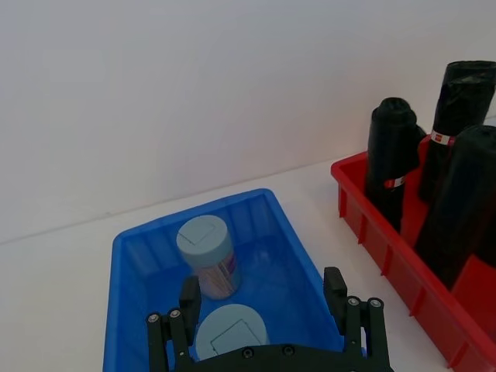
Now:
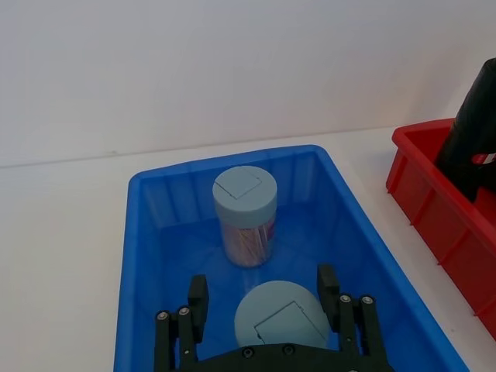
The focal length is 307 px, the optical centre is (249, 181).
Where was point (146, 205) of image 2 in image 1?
[129, 259]
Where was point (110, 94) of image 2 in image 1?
[96, 168]
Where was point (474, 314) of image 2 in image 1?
[410, 314]
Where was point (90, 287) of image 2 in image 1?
[90, 335]
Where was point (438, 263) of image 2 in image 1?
[381, 274]
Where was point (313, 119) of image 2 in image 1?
[273, 162]
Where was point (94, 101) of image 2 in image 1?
[83, 176]
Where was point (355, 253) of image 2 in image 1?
[299, 275]
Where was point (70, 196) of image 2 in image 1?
[70, 258]
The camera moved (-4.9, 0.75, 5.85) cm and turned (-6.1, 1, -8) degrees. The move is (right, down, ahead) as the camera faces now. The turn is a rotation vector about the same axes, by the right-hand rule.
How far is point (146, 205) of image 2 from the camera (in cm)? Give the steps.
Match in image 1: (129, 259)
Lens distortion: small
Corrected for the turn = (129, 259) rotated by (6.1, -1, 8) degrees = (118, 208)
Disparity in x = 118 - 146 = -28 px
Pixels from centre = 118 - 249 = -131 px
Depth = (focal length · move right - pixels from centre · move ahead) / disparity = (307 · (-4.9) - (-131) · 5.85) / (-28) = (-1504.3 - (-766.35)) / (-28) = -737.95 / (-28) = 26.4 cm
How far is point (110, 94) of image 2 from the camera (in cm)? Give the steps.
Match in image 1: (96, 168)
Lens distortion: small
Corrected for the turn = (96, 168) rotated by (6.1, -1, 8) degrees = (93, 113)
Disparity in y = 113 - 94 = 19 px
Pixels from centre = 113 - 181 = -68 px
Depth = (focal length · move down - pixels from centre · move ahead) / disparity = (307 · 0.75 - (-68) · 5.85) / 19 = (230.25 - (-397.8)) / 19 = 628.05 / 19 = 33.1 cm
